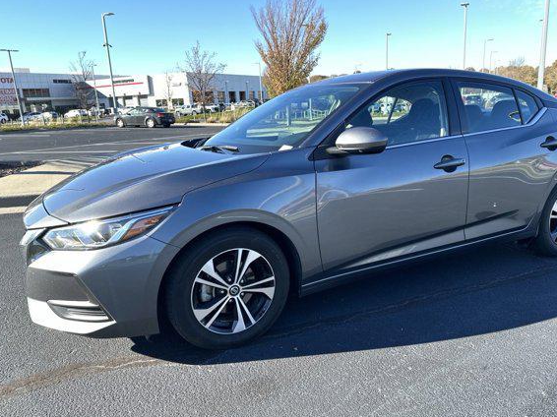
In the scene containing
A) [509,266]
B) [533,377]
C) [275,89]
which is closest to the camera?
[533,377]

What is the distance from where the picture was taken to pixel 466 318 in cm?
303

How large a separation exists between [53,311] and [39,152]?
14.3 m

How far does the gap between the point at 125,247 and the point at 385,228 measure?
166 cm

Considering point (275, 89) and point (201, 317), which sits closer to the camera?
point (201, 317)

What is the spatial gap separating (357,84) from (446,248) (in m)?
1.40

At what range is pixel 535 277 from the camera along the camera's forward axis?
143 inches

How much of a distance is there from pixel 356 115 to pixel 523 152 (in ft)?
5.08

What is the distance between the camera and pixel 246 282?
2.69 metres

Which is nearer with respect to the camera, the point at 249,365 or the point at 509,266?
the point at 249,365

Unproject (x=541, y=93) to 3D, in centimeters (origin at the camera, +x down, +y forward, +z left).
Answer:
(-104, 397, -239)

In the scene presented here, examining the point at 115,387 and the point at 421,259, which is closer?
the point at 115,387

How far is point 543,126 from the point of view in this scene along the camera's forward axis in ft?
12.2

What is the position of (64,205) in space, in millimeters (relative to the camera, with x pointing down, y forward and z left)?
(-19, 2572, 1227)

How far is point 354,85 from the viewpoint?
3261mm

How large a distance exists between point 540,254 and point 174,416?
11.6ft

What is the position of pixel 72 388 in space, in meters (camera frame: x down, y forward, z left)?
(0.99, 2.43, 1.13)

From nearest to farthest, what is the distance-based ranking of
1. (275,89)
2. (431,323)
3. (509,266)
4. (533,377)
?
(533,377), (431,323), (509,266), (275,89)

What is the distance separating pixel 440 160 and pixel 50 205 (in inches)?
101

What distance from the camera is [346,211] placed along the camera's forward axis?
111 inches

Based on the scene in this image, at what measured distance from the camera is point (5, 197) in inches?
264

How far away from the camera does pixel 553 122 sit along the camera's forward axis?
381 centimetres

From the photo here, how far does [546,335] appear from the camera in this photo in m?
2.77
